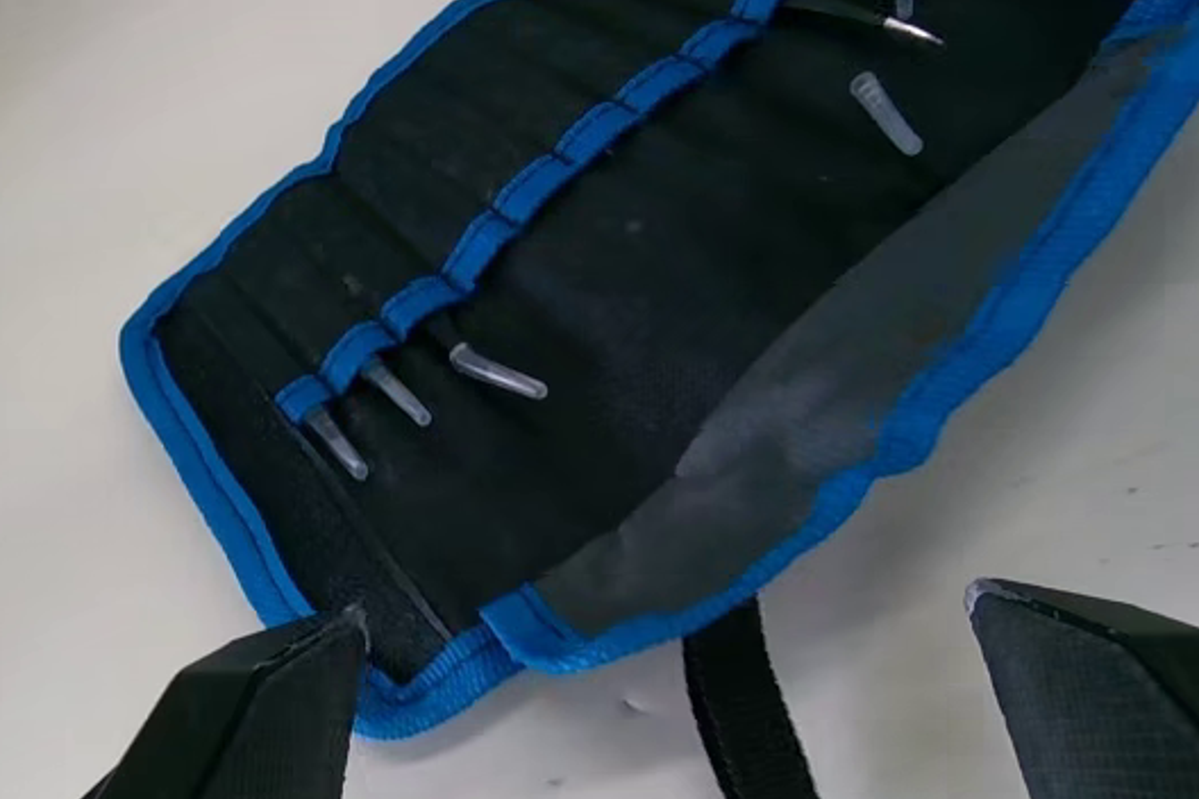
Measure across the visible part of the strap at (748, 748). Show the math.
Real size ≈ 1.3 cm
Edges: (710, 761), (796, 732)
Size in the image = √((796 − 710)² + (761 − 732)²) = 91 px
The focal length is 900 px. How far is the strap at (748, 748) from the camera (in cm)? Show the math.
Distance from the camera = focal length × real size / size in the image = 900 × 1.3 / 91 = 12.9 cm
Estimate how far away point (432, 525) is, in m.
0.158
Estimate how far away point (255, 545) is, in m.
0.169
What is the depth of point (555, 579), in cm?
14.0
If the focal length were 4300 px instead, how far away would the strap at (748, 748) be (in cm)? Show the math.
Distance from the camera = focal length × real size / size in the image = 4300 × 1.3 / 91 = 61.4 cm
